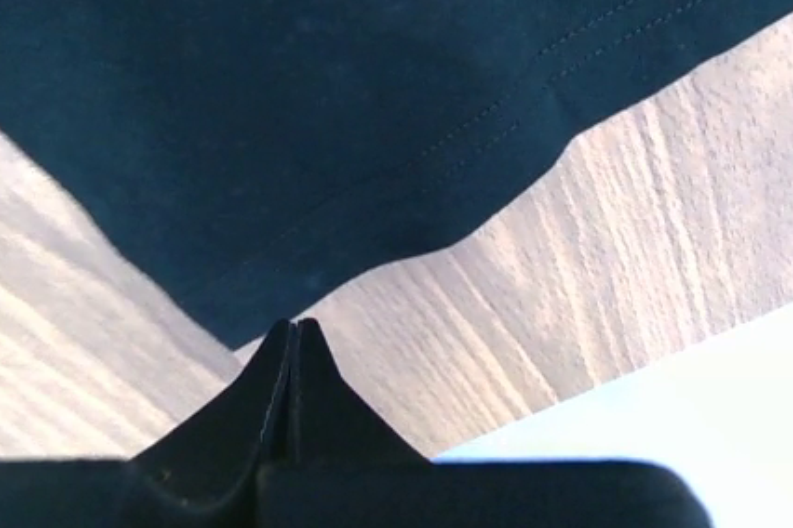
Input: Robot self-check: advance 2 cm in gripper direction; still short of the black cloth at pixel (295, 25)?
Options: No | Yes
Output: Yes
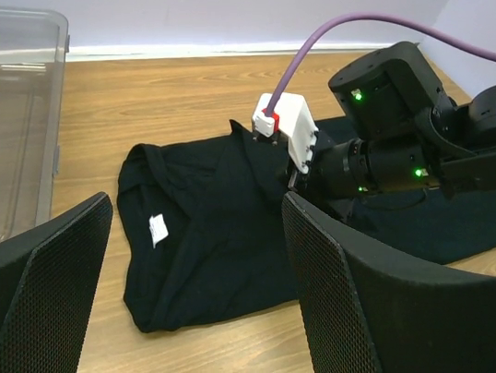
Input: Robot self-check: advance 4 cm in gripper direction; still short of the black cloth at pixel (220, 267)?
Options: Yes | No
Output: Yes
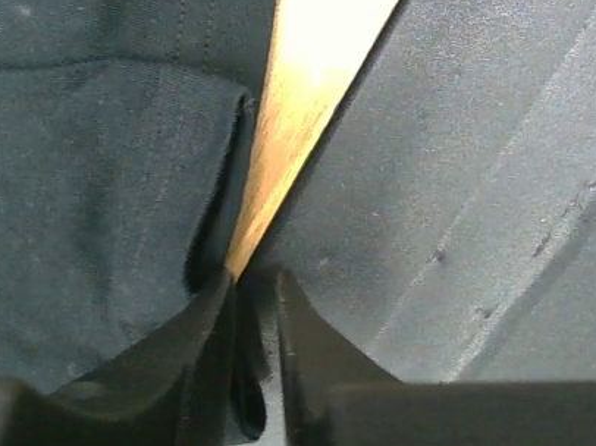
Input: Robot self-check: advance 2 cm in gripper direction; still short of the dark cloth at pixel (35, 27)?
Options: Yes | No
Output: Yes
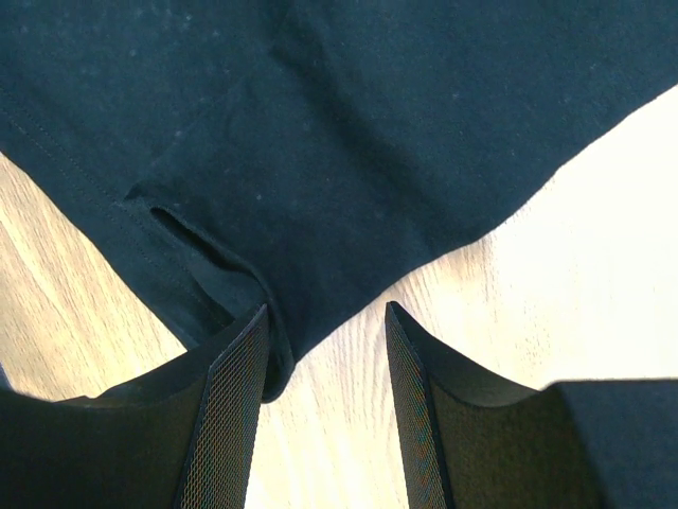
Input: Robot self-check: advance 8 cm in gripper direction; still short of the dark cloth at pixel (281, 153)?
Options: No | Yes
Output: No
